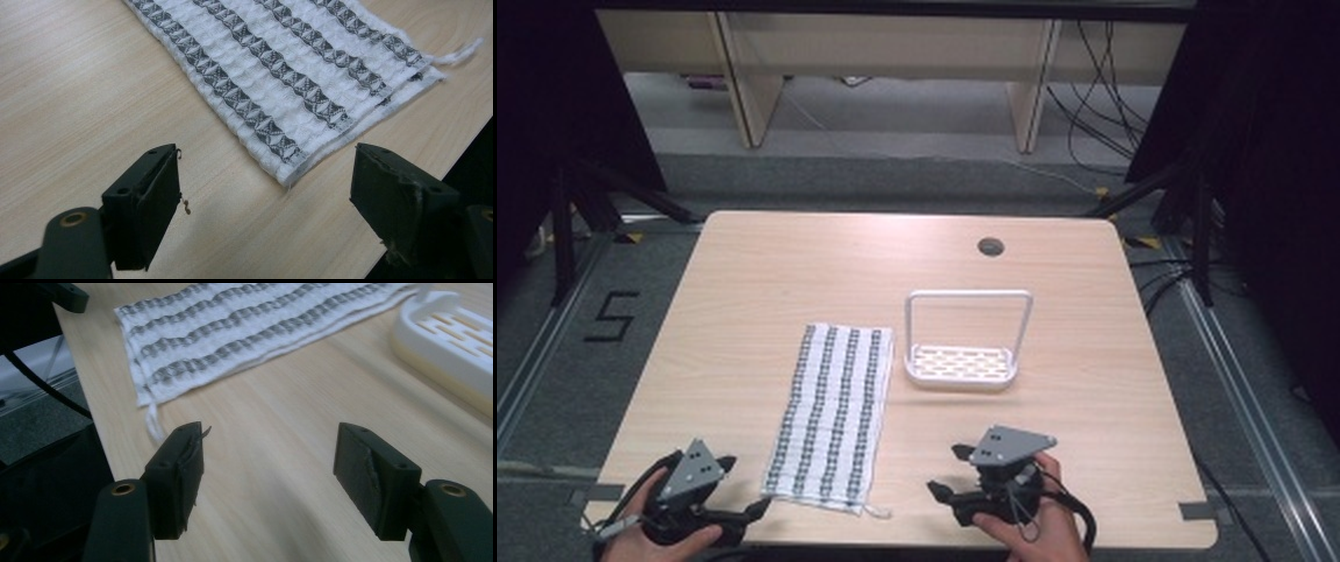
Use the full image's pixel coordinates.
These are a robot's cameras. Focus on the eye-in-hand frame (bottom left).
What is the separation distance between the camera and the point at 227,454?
15.7 cm

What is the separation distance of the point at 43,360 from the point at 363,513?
1.51m

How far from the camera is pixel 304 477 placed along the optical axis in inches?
5.69

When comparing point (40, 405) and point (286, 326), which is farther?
point (40, 405)

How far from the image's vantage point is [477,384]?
0.15 m

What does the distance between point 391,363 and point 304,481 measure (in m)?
0.12

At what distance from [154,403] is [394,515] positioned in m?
0.16

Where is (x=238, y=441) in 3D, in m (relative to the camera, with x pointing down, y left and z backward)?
(0.012, 0.005, -0.161)

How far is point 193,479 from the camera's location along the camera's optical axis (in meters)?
0.08

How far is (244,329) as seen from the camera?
0.730 ft

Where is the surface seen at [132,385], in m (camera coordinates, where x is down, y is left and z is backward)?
(-0.029, 0.089, -0.199)

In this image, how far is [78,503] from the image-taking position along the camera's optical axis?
10.84 inches

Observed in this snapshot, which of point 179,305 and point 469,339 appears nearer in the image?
point 469,339

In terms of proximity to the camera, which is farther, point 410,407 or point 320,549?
point 410,407

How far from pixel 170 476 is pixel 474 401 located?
192 mm

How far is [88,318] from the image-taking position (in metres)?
0.26

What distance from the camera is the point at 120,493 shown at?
2.48 inches
